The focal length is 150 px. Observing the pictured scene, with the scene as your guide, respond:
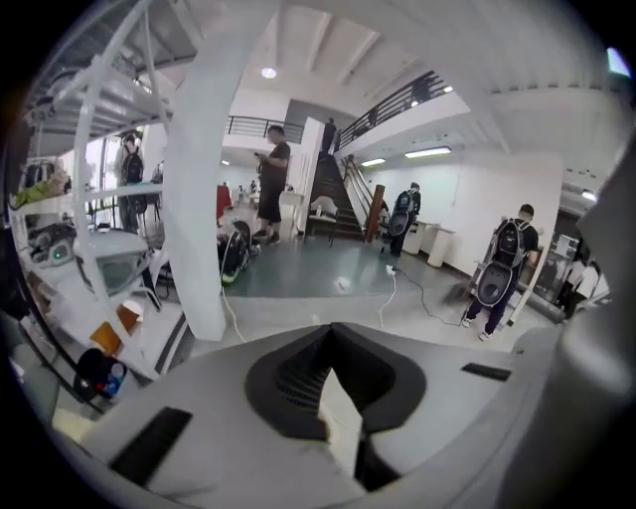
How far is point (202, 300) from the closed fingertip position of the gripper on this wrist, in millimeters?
989

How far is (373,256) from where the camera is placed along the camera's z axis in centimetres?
227.2

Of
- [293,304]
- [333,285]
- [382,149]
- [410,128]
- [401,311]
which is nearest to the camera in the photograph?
[293,304]

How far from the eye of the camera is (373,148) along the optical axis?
3.315 m

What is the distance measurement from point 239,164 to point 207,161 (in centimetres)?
640.9

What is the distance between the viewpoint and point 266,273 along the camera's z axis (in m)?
1.270

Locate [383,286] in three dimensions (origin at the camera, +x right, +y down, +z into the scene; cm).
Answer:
(59.4, 36.4, 146.2)

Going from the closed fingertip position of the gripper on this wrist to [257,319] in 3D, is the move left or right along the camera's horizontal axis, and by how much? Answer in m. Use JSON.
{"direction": "left", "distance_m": 0.512}

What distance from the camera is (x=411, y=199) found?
2293mm

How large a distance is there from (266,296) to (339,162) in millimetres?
5008

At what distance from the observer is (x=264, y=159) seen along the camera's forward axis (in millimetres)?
1558

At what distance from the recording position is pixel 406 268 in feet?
6.812

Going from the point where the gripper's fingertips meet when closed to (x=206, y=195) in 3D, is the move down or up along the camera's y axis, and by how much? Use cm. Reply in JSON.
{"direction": "up", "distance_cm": 34.5}

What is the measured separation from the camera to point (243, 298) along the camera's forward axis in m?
0.935

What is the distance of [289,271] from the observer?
1.391 meters

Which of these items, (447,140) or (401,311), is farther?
(447,140)

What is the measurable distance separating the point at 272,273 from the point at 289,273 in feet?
0.502

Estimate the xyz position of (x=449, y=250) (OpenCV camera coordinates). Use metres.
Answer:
(2.388, -0.024, 2.404)

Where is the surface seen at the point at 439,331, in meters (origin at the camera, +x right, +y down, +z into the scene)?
(1.229, 0.863, 1.269)

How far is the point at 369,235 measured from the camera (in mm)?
3036

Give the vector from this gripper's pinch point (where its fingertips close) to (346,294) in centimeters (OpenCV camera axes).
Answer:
(17.1, 31.2, 111.9)

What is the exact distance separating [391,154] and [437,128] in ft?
6.655

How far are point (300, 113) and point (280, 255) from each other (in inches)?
222.18

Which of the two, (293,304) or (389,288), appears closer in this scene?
(293,304)

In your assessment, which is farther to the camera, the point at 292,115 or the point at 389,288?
the point at 292,115

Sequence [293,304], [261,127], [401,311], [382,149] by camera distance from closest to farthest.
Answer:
[293,304], [401,311], [382,149], [261,127]

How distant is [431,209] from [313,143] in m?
2.722
